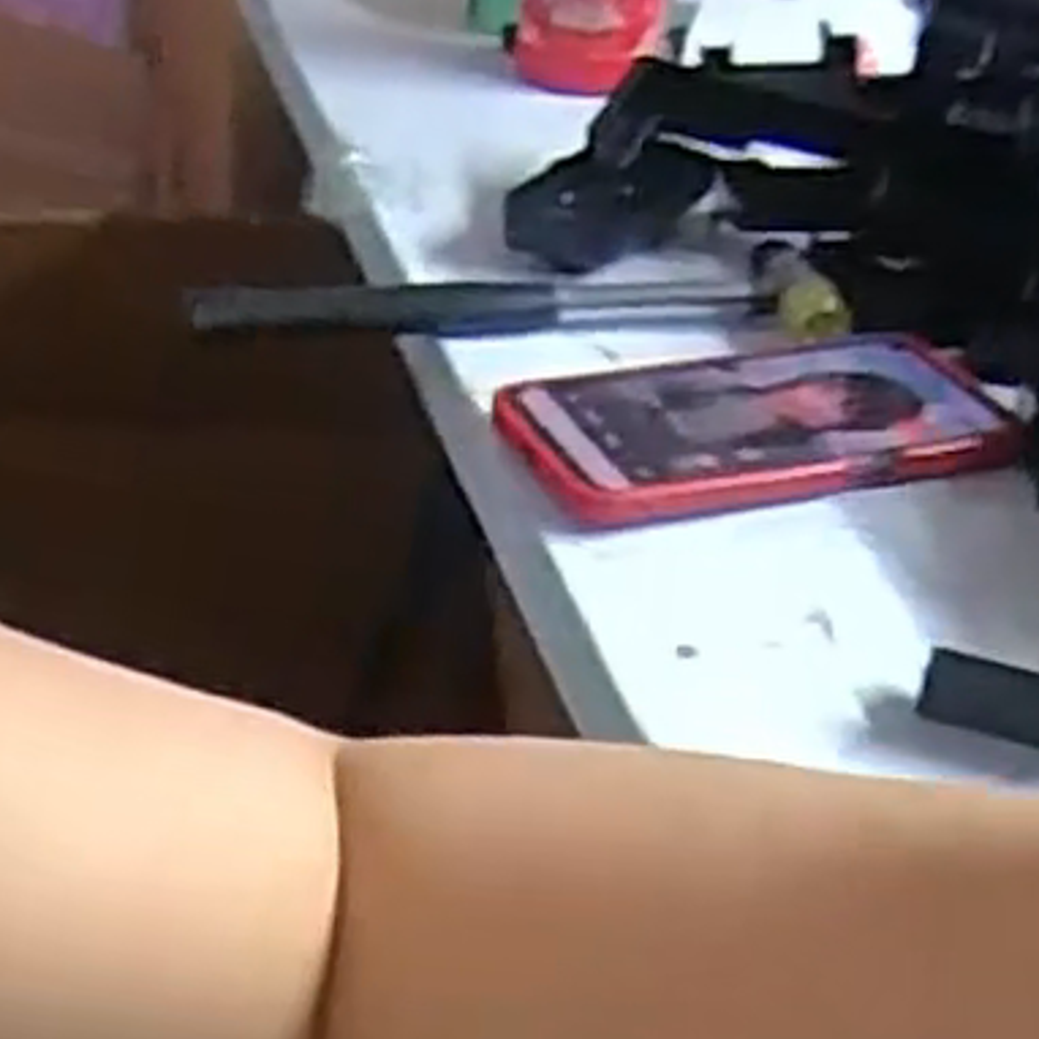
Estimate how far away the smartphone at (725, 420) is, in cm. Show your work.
Edges: (522, 461), (992, 396)
Physical size across the view ≈ 15.4 cm
Size in pixels = √((992 - 522)² + (461 - 396)²) = 474 px
Focal length ≈ 1840 px
Depth = focal length · physical size / size in pixels = 1840 · 15.4 / 474 = 59.8 cm
